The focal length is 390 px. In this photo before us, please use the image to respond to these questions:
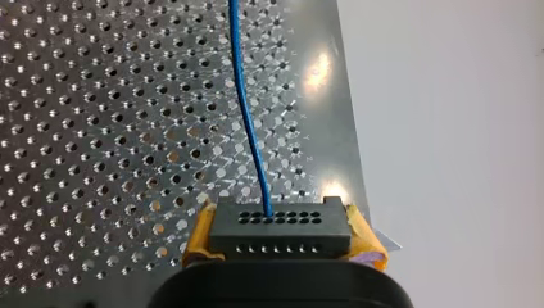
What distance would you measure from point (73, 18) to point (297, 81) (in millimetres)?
201

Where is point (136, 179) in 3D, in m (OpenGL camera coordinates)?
(-0.118, -0.012, -0.334)

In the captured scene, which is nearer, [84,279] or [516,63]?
[84,279]

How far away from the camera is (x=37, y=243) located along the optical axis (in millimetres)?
320

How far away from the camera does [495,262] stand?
1.310 feet

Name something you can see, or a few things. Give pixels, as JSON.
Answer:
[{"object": "blue cable", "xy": [245, 109]}, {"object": "black connector", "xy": [280, 235]}]

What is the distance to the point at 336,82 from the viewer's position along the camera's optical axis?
0.37 metres

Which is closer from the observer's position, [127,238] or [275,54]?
[127,238]

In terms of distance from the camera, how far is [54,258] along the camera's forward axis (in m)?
0.32

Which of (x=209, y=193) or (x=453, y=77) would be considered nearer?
(x=209, y=193)

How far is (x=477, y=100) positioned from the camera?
0.40m

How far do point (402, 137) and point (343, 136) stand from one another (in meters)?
0.07

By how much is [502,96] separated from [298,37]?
22.6cm

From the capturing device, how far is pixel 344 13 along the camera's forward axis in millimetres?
379

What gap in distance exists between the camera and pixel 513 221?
403mm

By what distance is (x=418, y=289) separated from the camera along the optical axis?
38.7 centimetres

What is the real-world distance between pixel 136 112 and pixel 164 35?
74 mm

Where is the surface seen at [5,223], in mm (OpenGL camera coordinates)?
(-220, -48, -317)
